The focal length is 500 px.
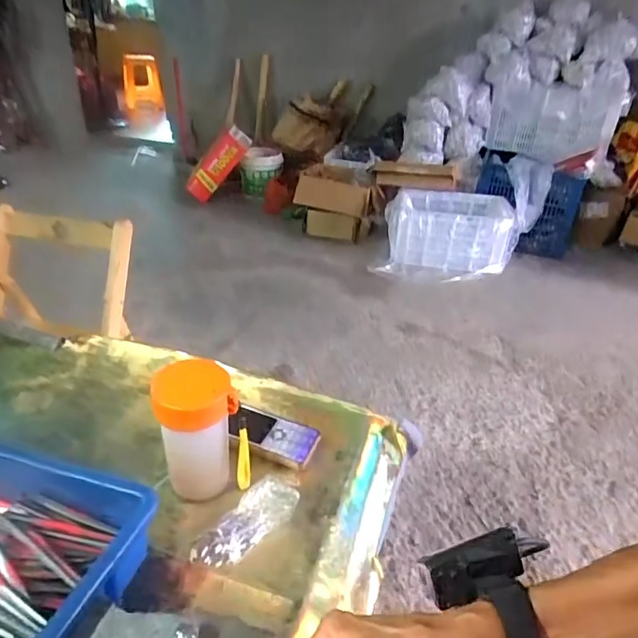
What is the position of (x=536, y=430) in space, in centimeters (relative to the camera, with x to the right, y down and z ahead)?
(60.5, 30.9, 137.8)

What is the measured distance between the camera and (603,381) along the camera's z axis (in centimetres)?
152.3

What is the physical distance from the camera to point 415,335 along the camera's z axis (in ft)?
5.803

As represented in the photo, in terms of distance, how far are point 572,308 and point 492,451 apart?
32.11 inches

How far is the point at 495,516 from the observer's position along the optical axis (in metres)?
1.144

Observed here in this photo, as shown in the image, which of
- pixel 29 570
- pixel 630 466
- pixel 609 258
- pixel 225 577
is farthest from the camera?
pixel 609 258

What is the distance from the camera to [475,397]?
58.23 inches

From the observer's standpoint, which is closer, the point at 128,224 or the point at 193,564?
the point at 193,564

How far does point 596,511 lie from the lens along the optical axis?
3.743 ft

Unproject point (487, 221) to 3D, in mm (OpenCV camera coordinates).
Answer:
(719, -414, 2118)

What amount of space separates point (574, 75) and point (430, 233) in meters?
0.908

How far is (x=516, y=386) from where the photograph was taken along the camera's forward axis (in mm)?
1530

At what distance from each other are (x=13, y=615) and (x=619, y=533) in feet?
3.902

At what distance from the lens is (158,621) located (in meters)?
0.345

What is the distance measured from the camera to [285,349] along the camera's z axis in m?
1.650

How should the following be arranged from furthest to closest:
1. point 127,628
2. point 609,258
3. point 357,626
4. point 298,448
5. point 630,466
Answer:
point 609,258, point 630,466, point 298,448, point 127,628, point 357,626

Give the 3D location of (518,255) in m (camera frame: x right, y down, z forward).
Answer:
(0.887, -0.284, 2.204)

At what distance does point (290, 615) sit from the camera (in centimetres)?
41.6

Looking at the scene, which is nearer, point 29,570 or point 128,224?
point 29,570

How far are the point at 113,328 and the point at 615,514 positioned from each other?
1.257m

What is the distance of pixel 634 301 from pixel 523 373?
2.116ft

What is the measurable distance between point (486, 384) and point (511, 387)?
0.245ft
